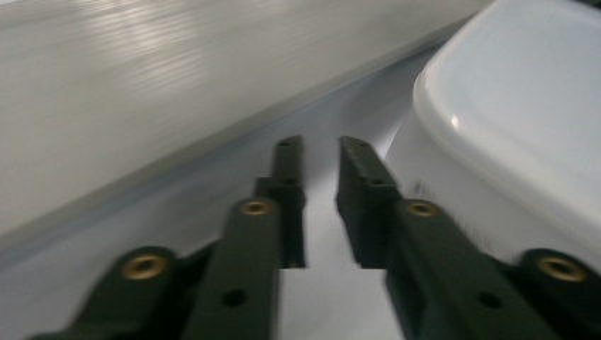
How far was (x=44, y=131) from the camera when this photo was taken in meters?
0.137

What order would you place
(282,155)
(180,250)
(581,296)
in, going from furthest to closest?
(180,250) → (282,155) → (581,296)

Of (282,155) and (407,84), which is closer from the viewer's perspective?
(282,155)

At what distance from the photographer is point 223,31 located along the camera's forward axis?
0.190 meters

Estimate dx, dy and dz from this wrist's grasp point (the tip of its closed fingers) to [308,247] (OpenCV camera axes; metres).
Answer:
(-0.006, 0.032, 0.025)

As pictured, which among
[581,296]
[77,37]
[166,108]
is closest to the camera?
[581,296]

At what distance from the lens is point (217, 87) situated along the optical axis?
163 mm

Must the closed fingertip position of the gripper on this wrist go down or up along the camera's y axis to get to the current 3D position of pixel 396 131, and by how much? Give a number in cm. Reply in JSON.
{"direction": "up", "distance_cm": 2.5}

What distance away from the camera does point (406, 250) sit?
0.230 ft

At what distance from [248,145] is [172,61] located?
0.213ft

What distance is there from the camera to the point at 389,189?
8.1 centimetres

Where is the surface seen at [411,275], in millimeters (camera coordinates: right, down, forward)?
(24, 23, 67)

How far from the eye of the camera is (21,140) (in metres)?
0.133

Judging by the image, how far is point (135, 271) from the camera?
0.206 ft

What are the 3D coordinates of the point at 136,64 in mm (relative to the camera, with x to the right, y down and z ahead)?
(-89, -57, 166)

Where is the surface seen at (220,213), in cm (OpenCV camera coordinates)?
(-3.7, 2.0, 14.1)

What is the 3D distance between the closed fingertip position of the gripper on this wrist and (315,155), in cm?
5.4

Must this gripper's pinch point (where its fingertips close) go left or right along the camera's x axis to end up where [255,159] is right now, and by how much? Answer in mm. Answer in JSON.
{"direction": "left", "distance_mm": 33}

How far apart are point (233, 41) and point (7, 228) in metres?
0.140

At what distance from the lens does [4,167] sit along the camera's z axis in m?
0.126

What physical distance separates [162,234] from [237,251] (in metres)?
0.083

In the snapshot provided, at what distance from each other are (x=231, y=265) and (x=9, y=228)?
0.106 m

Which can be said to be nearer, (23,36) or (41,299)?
(41,299)

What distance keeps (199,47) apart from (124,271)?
0.151 metres

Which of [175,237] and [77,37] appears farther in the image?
[77,37]

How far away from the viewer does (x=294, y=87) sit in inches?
6.65
